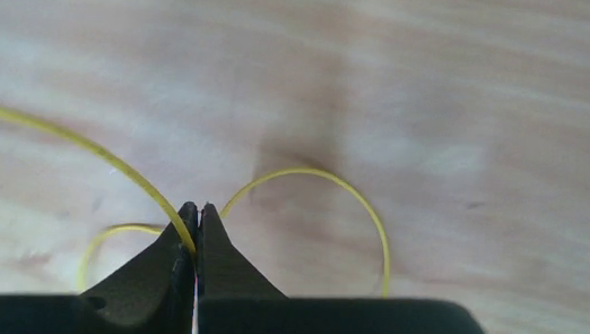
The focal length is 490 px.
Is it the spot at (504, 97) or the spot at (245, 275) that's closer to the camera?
the spot at (245, 275)
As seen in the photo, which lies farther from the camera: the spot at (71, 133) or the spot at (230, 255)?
the spot at (71, 133)
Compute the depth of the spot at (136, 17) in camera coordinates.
about 0.174 metres
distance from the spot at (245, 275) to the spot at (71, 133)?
about 0.131 metres
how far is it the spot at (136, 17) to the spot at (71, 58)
about 0.032 metres
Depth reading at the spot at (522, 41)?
about 0.169 metres
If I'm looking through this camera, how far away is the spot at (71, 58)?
about 0.179 metres
